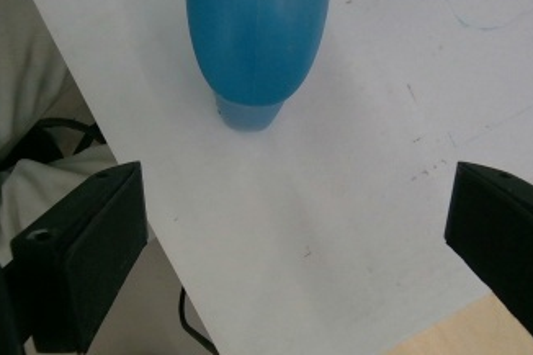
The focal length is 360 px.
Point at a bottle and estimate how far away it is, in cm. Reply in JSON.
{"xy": [259, 36], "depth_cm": 12.3}
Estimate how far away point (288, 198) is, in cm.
28.7
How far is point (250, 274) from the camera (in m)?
0.285
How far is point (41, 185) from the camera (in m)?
0.417
